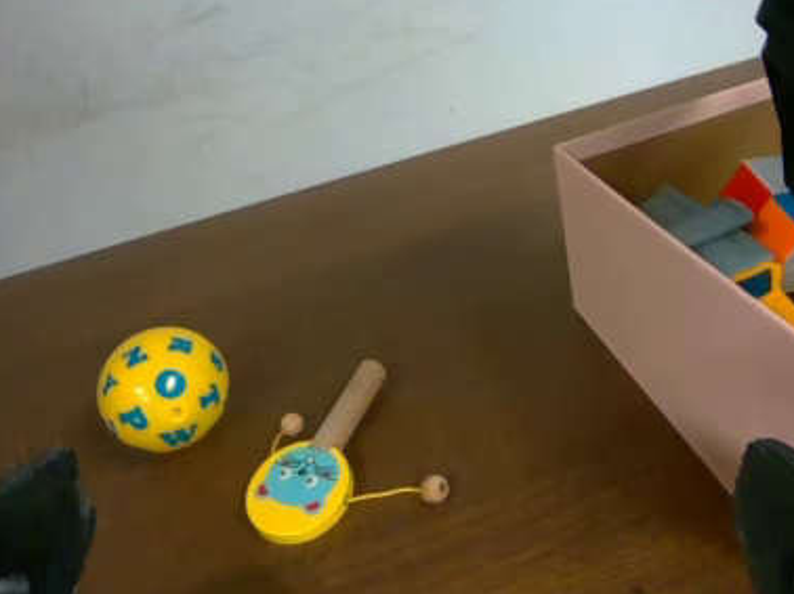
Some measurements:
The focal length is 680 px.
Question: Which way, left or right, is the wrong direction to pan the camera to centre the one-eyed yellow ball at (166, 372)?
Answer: right

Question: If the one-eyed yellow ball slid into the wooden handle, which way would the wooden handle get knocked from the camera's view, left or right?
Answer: right

